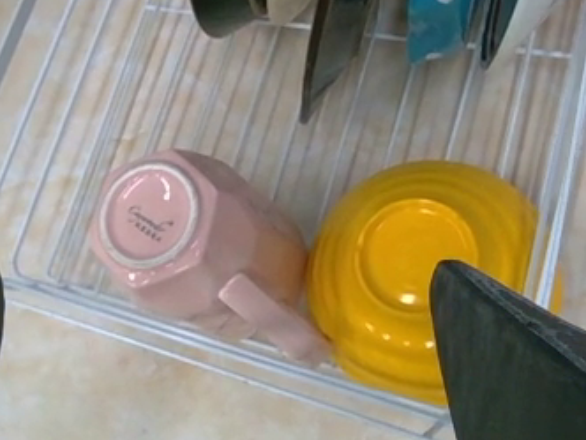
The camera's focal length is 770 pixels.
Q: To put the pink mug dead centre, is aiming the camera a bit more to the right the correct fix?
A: No.
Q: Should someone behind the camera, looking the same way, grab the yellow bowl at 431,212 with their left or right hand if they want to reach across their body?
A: Left.
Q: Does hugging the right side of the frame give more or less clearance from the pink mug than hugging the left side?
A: More.
